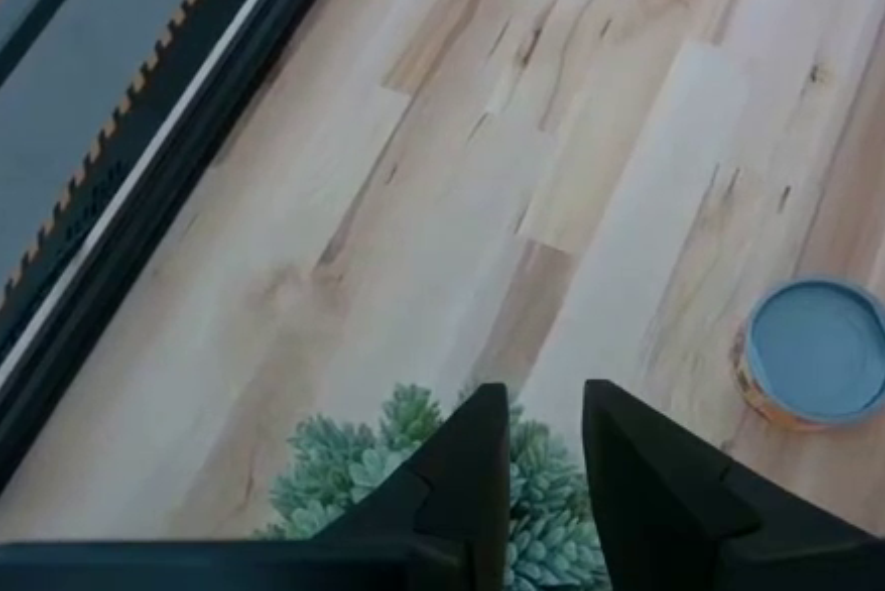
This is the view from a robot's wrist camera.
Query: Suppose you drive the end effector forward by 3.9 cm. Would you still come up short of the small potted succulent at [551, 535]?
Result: Yes
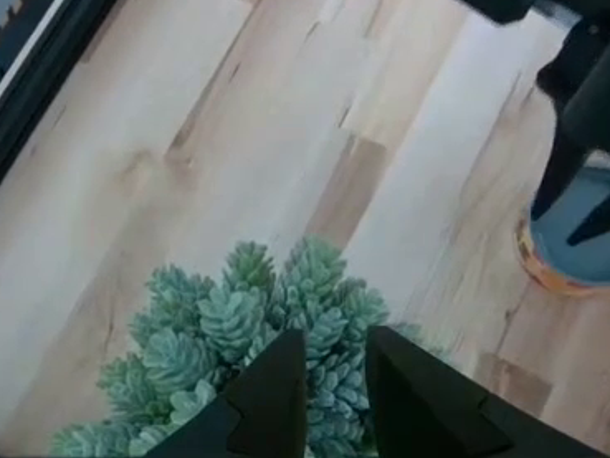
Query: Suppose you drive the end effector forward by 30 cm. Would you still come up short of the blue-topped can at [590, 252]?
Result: No
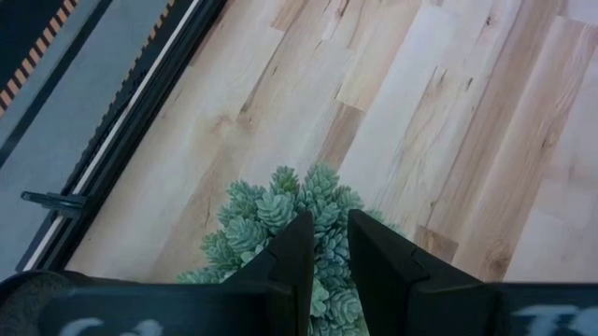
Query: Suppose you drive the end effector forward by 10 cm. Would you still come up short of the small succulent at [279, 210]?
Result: No
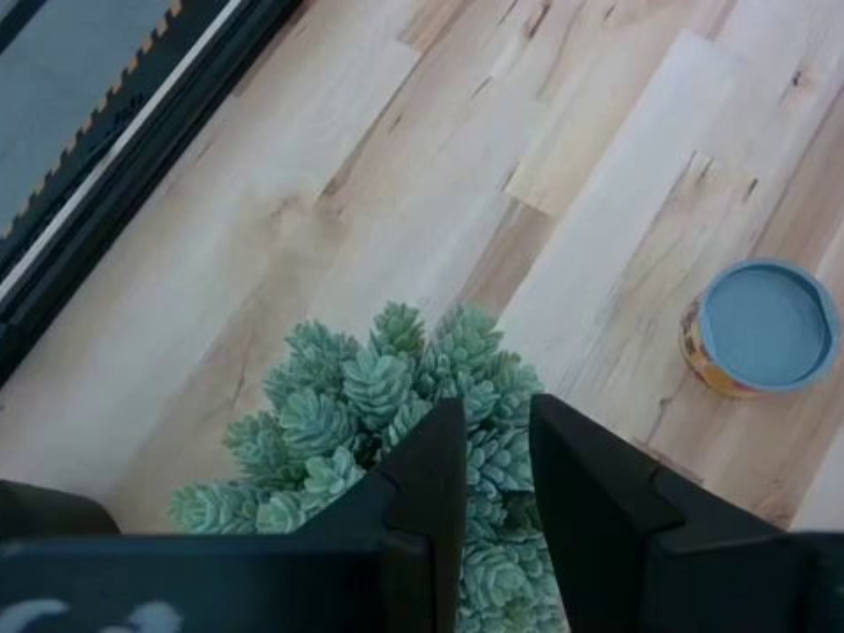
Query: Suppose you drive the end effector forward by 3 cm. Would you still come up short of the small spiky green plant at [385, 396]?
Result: Yes
